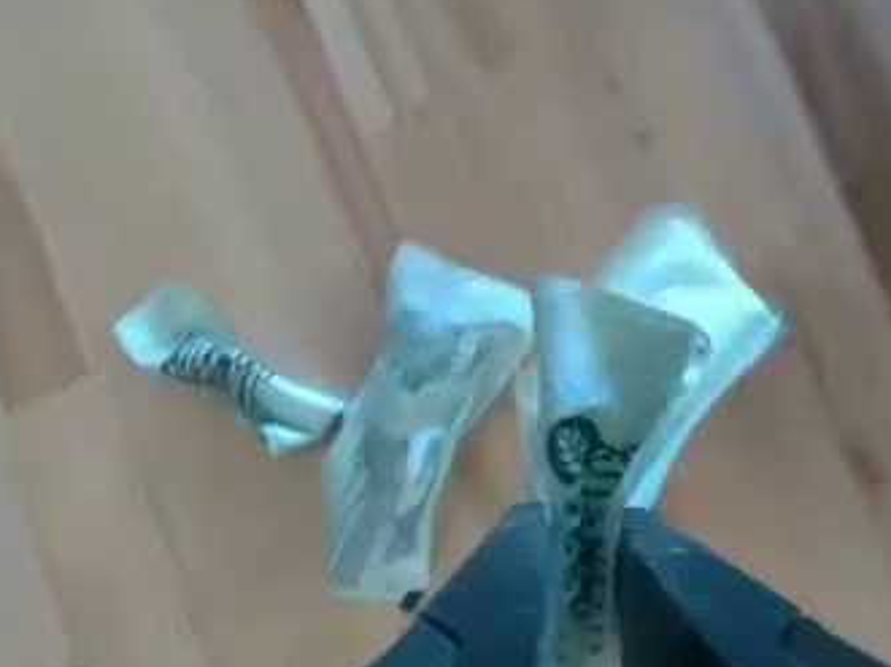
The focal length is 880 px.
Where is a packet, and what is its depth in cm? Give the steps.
Position in the image: (454, 347)
Edges: (361, 600), (472, 270)
Span in pixels = sqrt((472 - 361)^2 + (600 - 270)^2) = 348 px
Real span: about 7.7 cm
Depth = focal length * real span / span in pixels = 880 * 7.7 / 348 = 19.5 cm
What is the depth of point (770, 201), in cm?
17.3
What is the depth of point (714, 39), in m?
0.174
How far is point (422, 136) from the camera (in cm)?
19.4
